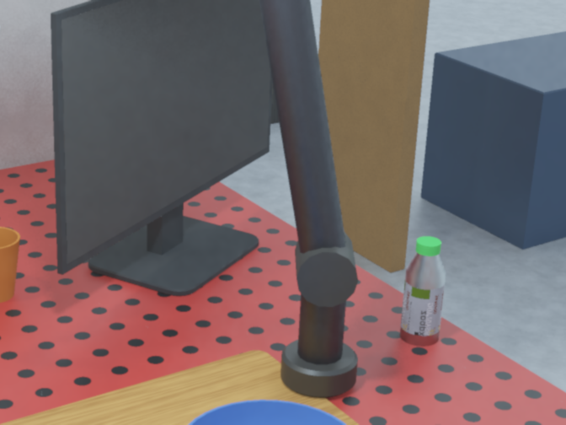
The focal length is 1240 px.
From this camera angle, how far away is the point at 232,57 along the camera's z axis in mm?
1773

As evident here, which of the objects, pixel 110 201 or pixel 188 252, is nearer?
pixel 110 201

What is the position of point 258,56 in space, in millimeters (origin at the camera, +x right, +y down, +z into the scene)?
(-36, -231, 1846)

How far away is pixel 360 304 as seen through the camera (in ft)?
5.423

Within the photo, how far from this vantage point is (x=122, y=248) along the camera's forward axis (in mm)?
1757

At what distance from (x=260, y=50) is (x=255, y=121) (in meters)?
0.109

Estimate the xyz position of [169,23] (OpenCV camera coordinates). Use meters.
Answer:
(-0.147, -0.245, 1.605)

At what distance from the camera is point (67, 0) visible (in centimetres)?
200.4

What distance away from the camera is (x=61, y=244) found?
1502 millimetres

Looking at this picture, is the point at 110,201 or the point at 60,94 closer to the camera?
the point at 60,94

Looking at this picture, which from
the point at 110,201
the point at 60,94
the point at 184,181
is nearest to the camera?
the point at 60,94

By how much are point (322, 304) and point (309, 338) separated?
55 millimetres

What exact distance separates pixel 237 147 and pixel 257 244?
0.509 feet

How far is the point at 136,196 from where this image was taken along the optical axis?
1627 mm

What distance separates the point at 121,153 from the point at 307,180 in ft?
1.088

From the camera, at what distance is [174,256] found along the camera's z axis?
1739 mm

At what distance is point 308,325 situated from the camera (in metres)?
1.414
